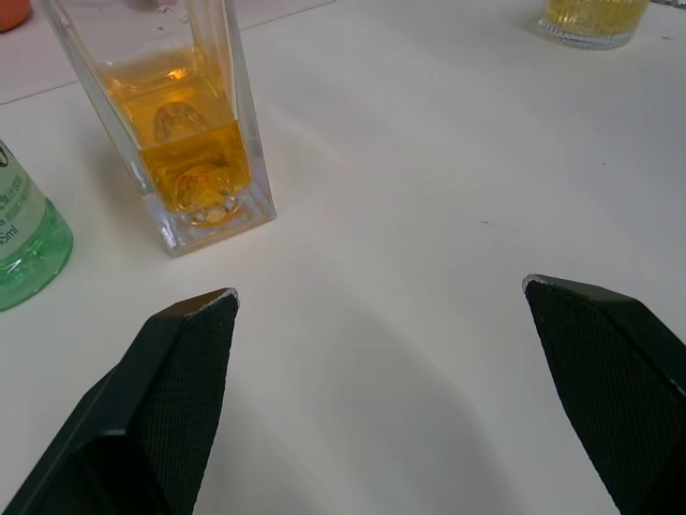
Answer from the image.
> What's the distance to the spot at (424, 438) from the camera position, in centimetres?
13.4 cm.
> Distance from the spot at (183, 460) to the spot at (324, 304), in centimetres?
10.6 cm.
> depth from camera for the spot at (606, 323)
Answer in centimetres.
7.2 cm.
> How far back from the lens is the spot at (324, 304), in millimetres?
171 mm.
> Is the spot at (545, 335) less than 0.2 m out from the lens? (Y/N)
Y.
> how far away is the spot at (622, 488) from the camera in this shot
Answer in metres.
0.069 m.
